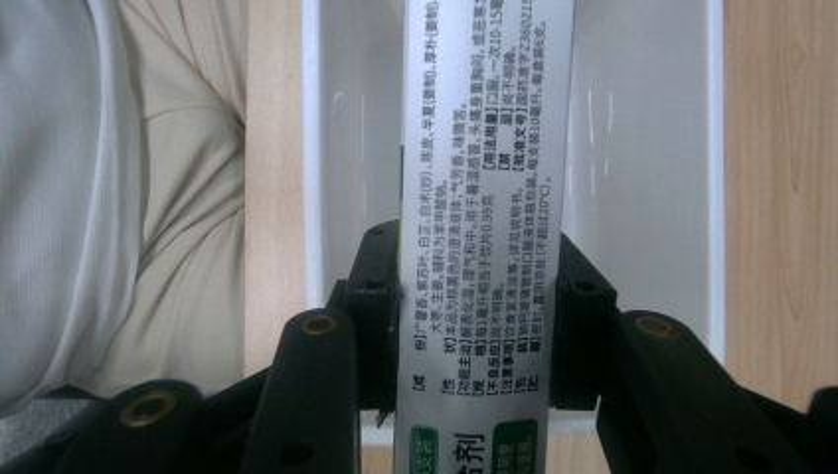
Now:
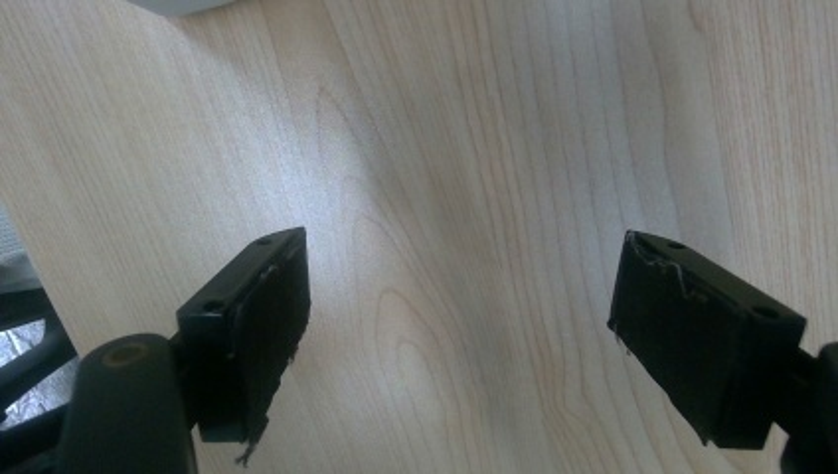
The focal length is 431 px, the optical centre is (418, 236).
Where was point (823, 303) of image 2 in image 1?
out of view
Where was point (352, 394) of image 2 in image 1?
out of view
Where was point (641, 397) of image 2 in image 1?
out of view
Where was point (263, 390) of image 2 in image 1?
on the gripper
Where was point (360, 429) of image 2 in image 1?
out of view
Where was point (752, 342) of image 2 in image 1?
on the gripper
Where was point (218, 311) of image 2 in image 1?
on the gripper
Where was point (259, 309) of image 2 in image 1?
on the gripper
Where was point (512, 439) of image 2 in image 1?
out of view
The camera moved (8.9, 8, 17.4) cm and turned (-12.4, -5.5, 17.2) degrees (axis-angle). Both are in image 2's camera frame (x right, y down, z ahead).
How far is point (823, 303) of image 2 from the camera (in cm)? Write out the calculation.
In image 1: out of view, so can't triangulate
Estimated depth: about 16.6 cm
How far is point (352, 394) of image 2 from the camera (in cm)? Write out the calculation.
In image 1: out of view, so can't triangulate
Estimated depth: about 17.5 cm
